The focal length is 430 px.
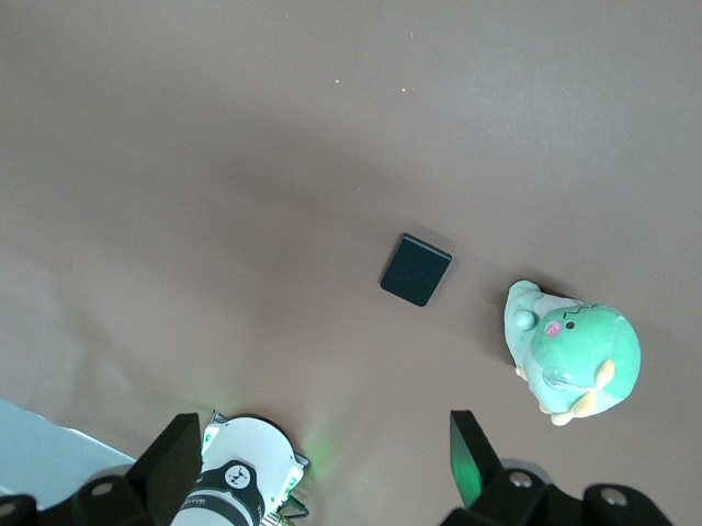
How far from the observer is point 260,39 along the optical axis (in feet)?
1.74

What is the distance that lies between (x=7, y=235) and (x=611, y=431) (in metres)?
1.00

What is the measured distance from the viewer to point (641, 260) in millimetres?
529

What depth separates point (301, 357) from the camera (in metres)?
0.67

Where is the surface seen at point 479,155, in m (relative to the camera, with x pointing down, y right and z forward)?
(-0.136, 0.156, 0.525)

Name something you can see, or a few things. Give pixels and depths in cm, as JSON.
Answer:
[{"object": "plush", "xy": [570, 357], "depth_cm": 41.2}, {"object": "phone", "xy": [417, 270], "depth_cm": 58.0}]

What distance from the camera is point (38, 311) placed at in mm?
742

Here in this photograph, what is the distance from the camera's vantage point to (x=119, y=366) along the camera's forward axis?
74.8cm

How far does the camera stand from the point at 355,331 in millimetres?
638

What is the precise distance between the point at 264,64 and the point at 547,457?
697 millimetres

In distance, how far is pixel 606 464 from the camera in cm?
63.1

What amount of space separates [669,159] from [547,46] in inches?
7.61

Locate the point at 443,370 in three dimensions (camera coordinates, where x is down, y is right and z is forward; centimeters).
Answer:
(15.8, 13.4, 63.1)

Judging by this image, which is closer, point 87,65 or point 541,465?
point 87,65

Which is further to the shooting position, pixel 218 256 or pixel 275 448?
pixel 275 448

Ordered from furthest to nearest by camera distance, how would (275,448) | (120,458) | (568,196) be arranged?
1. (120,458)
2. (275,448)
3. (568,196)

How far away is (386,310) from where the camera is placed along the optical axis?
61.8cm

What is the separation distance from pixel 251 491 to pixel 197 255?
1.178 feet
